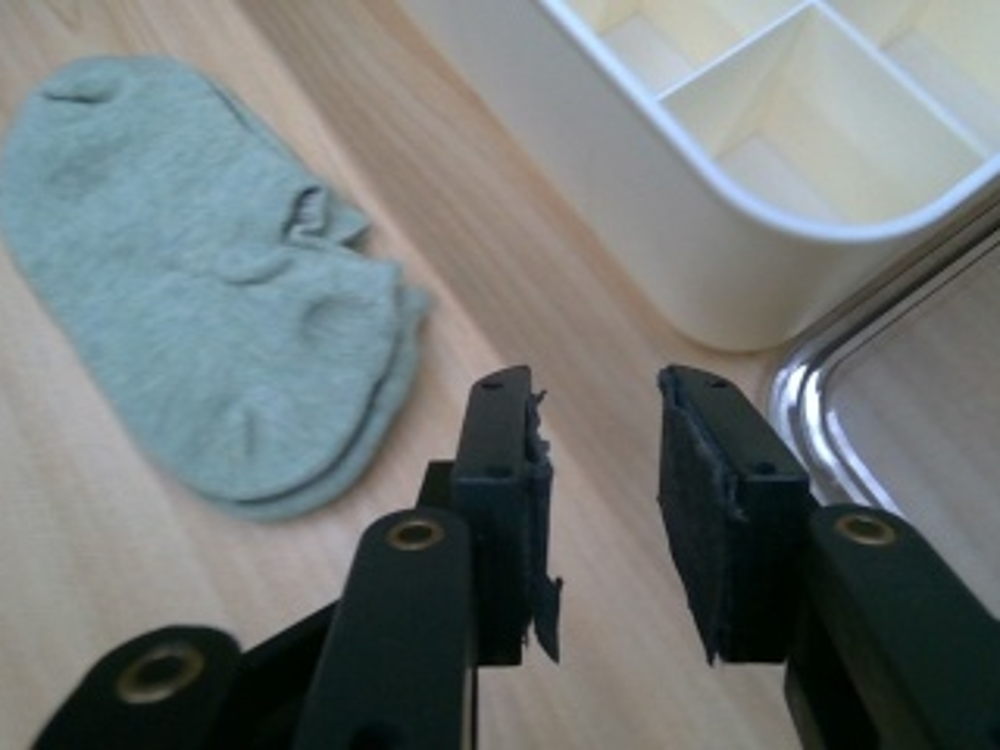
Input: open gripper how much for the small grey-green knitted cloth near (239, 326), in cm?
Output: 8 centimetres.
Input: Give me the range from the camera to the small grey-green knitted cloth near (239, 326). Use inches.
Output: 8 inches.
